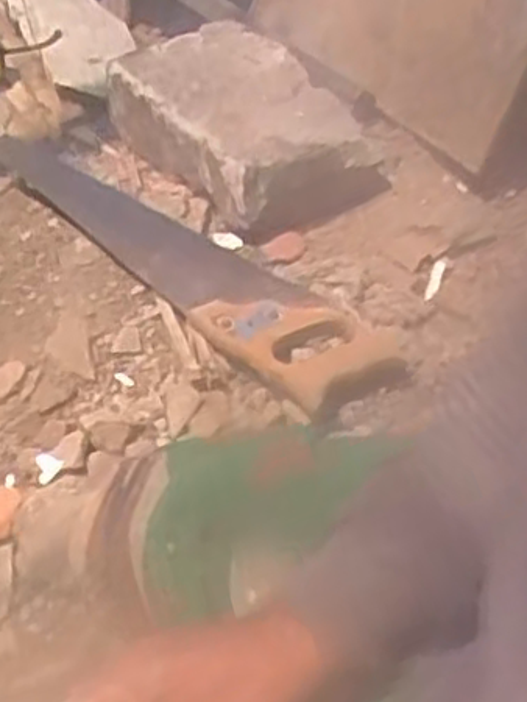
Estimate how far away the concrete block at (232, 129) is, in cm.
122.4
